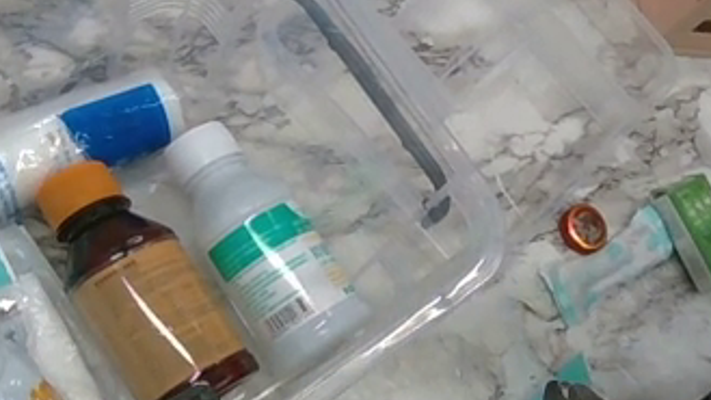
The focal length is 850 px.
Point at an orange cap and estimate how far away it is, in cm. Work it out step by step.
Position in the image: (76, 187)
Endpoints: (42, 209), (110, 171)
Size in pixels = sqrt((110 - 42)^2 + (209 - 171)^2) = 78 px
True size ≈ 2.7 cm
Distance = focal length * true size / size in pixels = 850 * 2.7 / 78 = 29.4 cm
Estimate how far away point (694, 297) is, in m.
0.46
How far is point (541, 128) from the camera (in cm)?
45.2
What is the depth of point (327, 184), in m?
0.39
